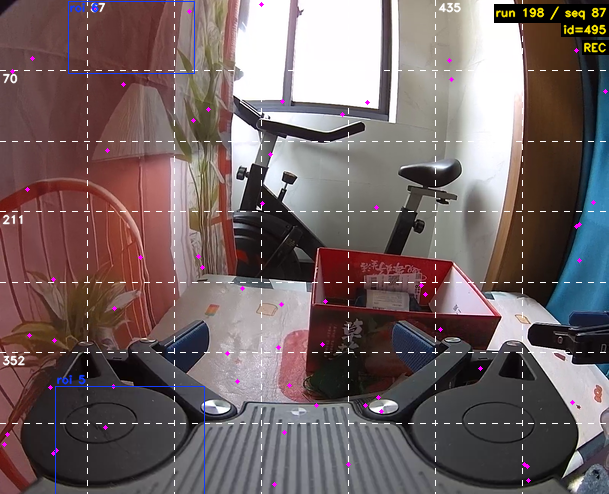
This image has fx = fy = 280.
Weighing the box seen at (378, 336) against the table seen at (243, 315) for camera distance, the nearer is the box.
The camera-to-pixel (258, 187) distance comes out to 103.4 centimeters.
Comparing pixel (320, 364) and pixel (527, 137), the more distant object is pixel (527, 137).
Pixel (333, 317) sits 39.1 centimeters from the camera.
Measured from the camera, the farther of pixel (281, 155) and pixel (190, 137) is pixel (281, 155).
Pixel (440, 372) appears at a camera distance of 7.2 centimeters.
